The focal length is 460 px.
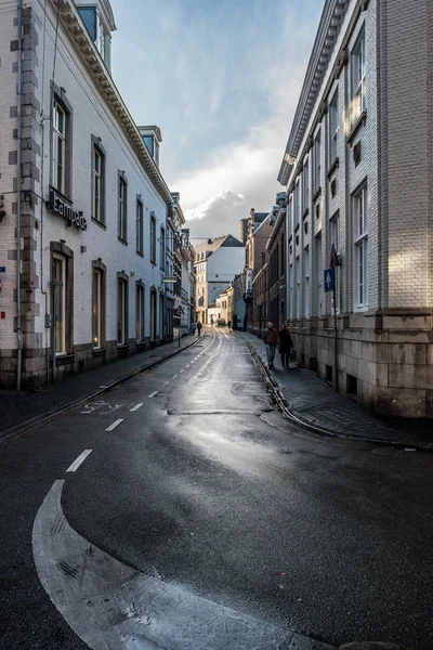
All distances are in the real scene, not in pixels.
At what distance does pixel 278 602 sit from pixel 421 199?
25.5 feet

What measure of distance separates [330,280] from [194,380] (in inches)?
218

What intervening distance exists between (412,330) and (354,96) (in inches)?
264

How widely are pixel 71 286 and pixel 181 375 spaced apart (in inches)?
185

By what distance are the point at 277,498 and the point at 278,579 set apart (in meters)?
1.51

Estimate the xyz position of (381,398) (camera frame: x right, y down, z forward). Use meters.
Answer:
(3.04, 1.34, 8.41)

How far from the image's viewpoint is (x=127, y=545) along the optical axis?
138 inches

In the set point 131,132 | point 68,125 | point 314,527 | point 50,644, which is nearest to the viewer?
point 50,644

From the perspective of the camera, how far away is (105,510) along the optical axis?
4.20 metres

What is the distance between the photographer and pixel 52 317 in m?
12.7

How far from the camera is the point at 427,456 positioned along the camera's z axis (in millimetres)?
6270

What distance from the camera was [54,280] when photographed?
1305 centimetres

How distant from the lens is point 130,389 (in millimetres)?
12500

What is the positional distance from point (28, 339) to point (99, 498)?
26.1ft

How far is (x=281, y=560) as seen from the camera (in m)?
3.31

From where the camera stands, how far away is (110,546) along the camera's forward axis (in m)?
3.49

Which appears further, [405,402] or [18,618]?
[405,402]

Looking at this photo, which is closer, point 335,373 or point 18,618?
point 18,618

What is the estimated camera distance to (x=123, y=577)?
3049 mm

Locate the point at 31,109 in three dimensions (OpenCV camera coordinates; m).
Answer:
(-4.68, -5.45, 11.58)

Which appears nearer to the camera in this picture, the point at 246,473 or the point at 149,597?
the point at 149,597

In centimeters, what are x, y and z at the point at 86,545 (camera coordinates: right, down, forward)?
(-100, 169, 351)

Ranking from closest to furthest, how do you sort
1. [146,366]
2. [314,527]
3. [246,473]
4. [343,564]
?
[343,564]
[314,527]
[246,473]
[146,366]
